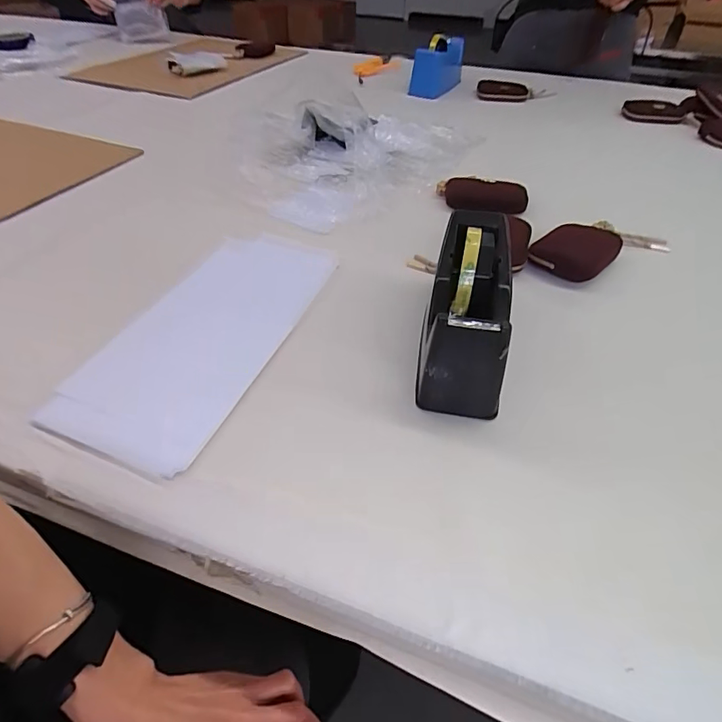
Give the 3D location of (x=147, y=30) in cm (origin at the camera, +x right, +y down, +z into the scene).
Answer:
(-57.7, -89.4, 127.2)

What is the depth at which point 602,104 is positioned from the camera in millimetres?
1023

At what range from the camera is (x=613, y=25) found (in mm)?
1129

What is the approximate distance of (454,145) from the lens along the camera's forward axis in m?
0.843

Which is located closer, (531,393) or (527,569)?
(527,569)

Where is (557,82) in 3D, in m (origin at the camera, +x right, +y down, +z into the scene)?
(0.460, -0.652, 1.106)

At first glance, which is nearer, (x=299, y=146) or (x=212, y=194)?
(x=212, y=194)

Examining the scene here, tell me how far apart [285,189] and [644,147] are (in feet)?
2.278

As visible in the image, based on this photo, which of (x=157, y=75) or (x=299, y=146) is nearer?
(x=299, y=146)

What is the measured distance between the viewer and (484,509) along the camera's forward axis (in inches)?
13.34

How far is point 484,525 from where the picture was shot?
1.086ft

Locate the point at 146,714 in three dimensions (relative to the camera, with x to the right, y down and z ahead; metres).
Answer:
(-0.141, 0.232, 0.308)

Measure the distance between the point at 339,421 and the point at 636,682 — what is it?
0.838 ft

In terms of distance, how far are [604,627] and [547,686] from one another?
5.0cm

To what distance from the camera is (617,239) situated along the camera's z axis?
57.9 centimetres

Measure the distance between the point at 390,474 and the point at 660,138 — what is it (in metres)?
0.923

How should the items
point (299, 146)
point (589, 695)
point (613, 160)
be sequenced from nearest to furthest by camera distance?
point (589, 695)
point (299, 146)
point (613, 160)

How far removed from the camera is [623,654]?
0.903ft

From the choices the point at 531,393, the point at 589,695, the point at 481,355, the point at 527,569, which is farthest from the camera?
the point at 531,393

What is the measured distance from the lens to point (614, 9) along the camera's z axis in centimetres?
107.2

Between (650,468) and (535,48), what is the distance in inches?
51.88

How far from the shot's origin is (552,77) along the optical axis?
1.123 meters

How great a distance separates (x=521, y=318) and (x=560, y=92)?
0.861m
